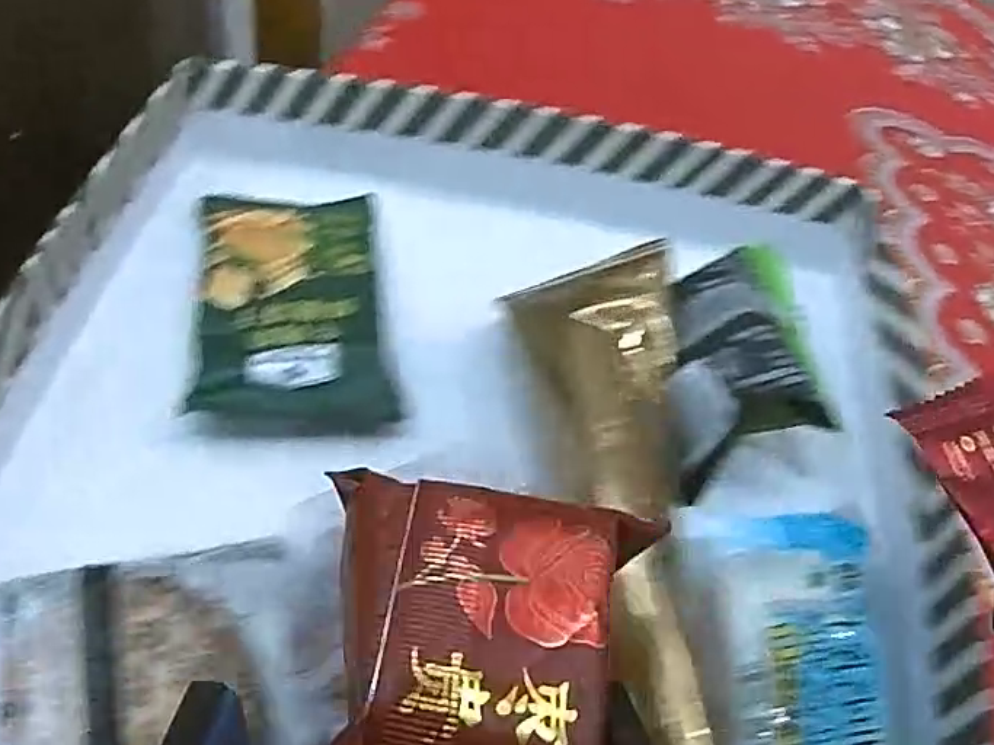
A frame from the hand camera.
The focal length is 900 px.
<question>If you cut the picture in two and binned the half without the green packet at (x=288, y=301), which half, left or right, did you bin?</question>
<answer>right</answer>
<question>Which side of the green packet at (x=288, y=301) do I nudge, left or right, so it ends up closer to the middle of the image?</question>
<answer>left</answer>
